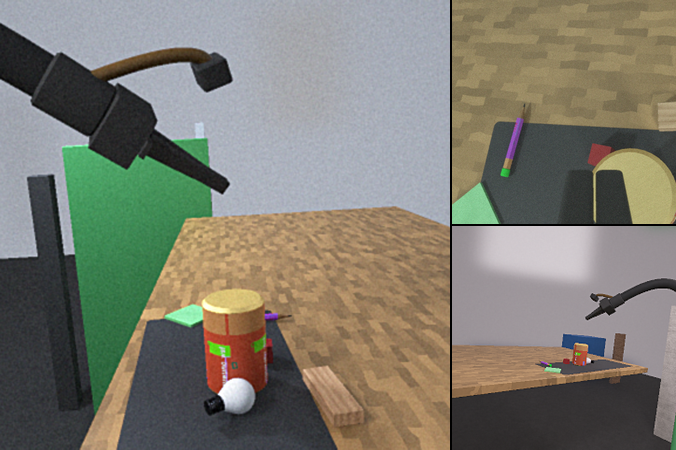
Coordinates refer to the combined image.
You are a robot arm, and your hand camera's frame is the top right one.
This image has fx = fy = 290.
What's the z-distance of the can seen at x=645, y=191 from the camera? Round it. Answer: The picture puts the can seen at x=645, y=191 at a depth of 22 cm.
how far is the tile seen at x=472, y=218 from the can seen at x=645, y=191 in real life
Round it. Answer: The distance from the can seen at x=645, y=191 to the tile seen at x=472, y=218 is 27 cm.
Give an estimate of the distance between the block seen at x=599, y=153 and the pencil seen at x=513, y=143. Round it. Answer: The block seen at x=599, y=153 and the pencil seen at x=513, y=143 sit about 13 cm from each other.
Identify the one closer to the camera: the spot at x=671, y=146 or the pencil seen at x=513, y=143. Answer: Measured from the camera, the closer of the spot at x=671, y=146 and the pencil seen at x=513, y=143 is the spot at x=671, y=146.
